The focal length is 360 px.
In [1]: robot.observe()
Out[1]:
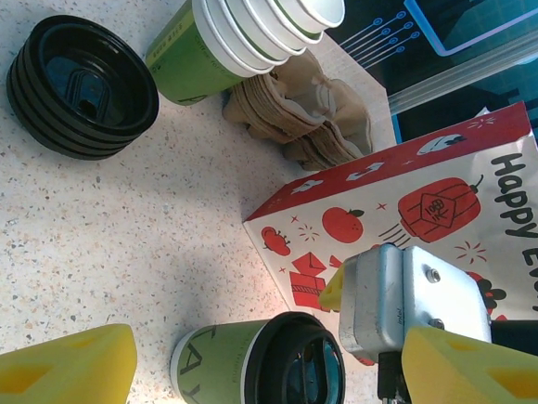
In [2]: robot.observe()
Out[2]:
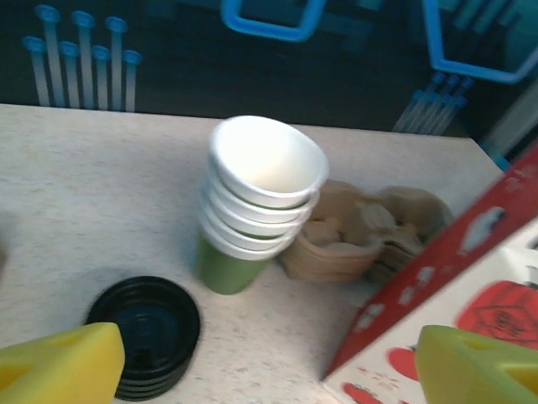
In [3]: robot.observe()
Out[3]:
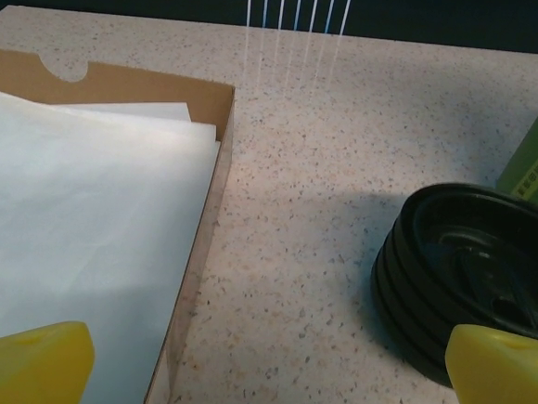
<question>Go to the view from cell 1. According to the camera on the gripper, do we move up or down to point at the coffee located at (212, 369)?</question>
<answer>Down.</answer>
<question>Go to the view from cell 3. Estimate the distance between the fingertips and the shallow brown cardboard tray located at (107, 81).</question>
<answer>Around 19.1 cm, I'd say.</answer>
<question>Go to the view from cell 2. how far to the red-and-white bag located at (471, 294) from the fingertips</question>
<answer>The fingertips are 16.6 cm from the red-and-white bag located at (471, 294).</answer>
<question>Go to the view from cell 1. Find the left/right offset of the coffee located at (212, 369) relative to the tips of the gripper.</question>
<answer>Approximately 3.8 cm left.</answer>
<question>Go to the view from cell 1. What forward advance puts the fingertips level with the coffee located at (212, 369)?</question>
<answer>It's 10.1 cm.</answer>
